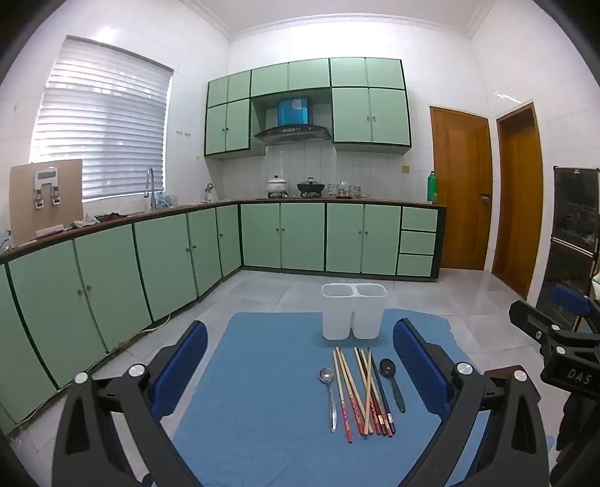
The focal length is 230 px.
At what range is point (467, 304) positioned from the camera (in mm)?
1573

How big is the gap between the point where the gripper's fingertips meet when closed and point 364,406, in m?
0.319

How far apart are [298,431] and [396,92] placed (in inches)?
101.41

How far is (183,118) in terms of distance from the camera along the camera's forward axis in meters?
1.964

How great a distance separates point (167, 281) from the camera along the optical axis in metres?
1.420

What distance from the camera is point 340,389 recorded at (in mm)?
365

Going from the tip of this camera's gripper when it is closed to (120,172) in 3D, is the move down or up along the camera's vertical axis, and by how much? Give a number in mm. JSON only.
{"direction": "up", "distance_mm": 726}

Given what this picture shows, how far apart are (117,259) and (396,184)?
8.829 feet

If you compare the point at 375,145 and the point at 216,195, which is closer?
the point at 375,145

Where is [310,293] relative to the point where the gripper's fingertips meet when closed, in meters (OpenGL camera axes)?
(0.093, -0.301, -1.843)

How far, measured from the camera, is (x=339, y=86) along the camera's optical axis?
1851 mm

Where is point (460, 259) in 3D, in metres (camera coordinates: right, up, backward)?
(2.014, -0.054, -2.376)

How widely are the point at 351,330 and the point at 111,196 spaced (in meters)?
1.918

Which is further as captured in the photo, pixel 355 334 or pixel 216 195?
pixel 216 195

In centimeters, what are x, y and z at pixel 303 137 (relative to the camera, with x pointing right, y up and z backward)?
(4.4, 129.3, -230.0)

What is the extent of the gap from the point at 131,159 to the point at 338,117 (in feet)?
6.526

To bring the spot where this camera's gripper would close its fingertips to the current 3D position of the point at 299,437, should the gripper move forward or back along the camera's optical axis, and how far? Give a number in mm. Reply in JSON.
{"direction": "forward", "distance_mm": 139}

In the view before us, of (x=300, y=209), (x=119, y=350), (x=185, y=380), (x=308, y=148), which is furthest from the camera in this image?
(x=308, y=148)

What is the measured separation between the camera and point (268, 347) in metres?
0.502

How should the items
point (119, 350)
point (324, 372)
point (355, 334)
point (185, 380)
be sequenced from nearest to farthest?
point (185, 380)
point (324, 372)
point (355, 334)
point (119, 350)

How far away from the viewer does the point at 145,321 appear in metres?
1.224

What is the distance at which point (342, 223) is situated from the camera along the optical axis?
2159 millimetres

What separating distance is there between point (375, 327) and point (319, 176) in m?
2.354

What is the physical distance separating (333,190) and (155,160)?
71.00 inches

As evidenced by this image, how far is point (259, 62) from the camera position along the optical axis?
2.312 meters

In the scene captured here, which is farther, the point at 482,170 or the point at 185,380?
the point at 482,170

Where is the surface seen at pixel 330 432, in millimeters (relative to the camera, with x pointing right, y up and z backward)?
(48, -277, -277)
